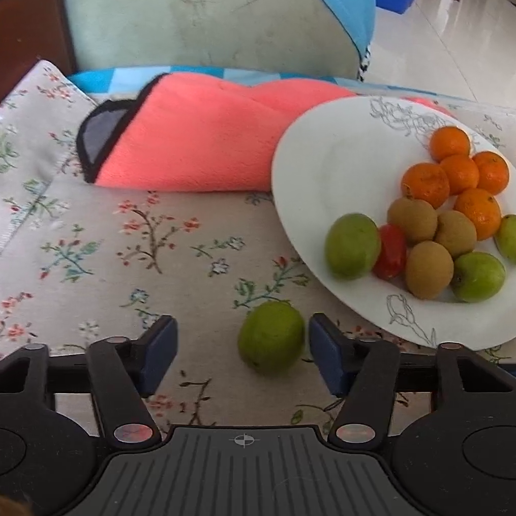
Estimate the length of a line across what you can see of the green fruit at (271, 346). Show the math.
Physical size ≈ 3.3 cm
Endpoints: (271, 301), (271, 374)
Apparent size = 374 − 301 = 73 px
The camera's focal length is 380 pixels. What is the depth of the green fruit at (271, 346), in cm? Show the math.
Depth = focal length × physical size / apparent size = 380 × 3.3 / 73 = 17.2 cm
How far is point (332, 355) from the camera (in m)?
0.103
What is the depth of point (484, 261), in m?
0.176
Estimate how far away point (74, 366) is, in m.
0.087
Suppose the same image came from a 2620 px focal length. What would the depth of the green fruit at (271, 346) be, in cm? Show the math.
Depth = focal length × physical size / apparent size = 2620 × 3.3 / 73 = 118.4 cm
